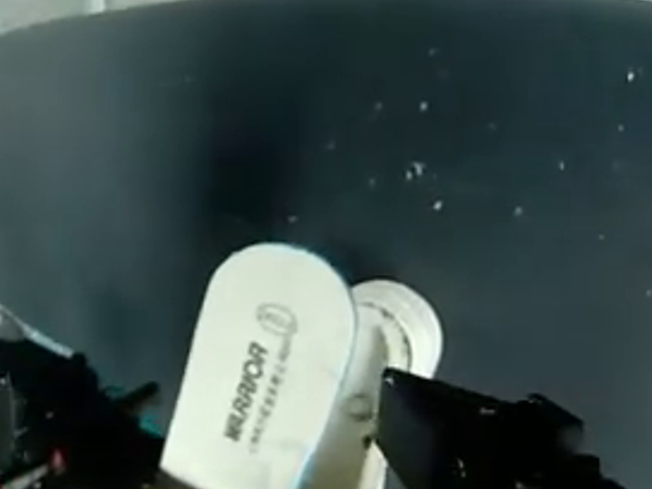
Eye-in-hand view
Which would the camera see as farther away: pixel 32,432 or pixel 22,343? pixel 22,343
I need to know if pixel 168,188 is closer than 600 mm to the camera. Return a boolean. true
What depth does the camera see pixel 437,176 at? roughly 291 mm
Tell me the distance from the viewpoint to pixel 540,272. roughly 277 mm
camera to pixel 600,276 distance pls roughly 260 mm
Looking at this photo, what's the depth of pixel 521,125? roughly 261 mm
